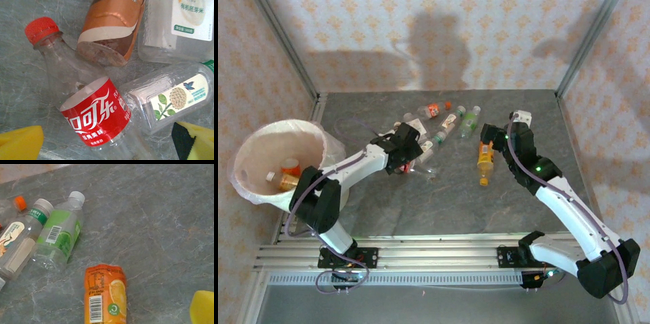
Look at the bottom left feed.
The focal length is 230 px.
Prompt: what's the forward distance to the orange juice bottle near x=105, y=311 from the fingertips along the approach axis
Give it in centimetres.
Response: 13.8 cm forward.

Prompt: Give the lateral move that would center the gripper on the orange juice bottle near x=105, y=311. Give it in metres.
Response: Close to 0.036 m to the right.

